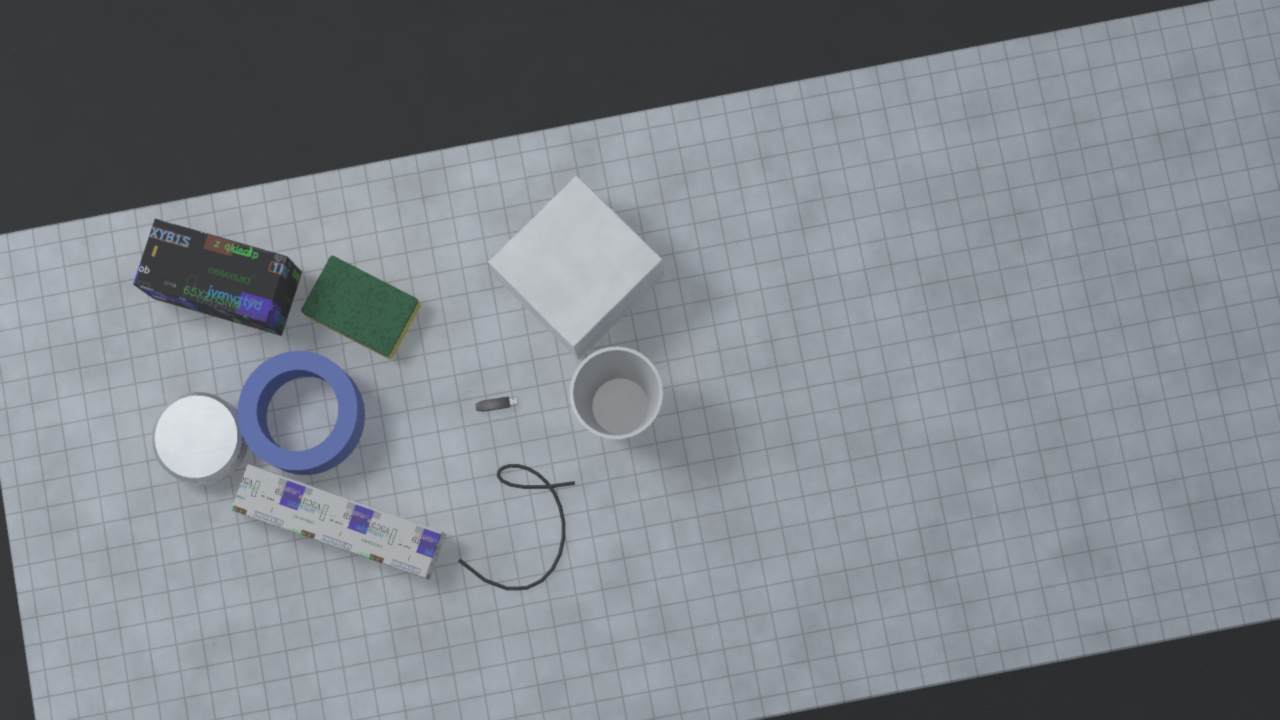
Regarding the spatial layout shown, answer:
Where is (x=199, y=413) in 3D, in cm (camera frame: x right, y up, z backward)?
(-41.0, -5.0, -206.1)

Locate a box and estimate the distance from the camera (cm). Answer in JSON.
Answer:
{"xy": [339, 521], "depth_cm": 204.1}

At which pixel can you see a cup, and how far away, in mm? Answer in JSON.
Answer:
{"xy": [616, 392], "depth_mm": 2083}

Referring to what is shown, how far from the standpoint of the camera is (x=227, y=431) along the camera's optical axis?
2.06 m

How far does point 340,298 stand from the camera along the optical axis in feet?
6.83

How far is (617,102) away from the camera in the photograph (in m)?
2.81

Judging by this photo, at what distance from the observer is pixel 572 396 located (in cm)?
198.8

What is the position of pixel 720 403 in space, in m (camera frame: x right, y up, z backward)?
(0.076, -0.041, -2.083)

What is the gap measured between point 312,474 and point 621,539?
29.8cm

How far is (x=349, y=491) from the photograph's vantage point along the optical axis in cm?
208.1

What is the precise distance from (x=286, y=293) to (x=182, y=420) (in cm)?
15.2

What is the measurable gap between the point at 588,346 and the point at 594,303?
0.07 m

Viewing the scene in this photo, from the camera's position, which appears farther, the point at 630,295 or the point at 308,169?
the point at 308,169

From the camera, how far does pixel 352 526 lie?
2.04 metres

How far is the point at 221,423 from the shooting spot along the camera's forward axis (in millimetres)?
2059

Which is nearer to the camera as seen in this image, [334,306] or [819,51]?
[334,306]

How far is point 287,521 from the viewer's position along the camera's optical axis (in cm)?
204.3

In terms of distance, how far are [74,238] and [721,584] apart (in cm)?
70.3
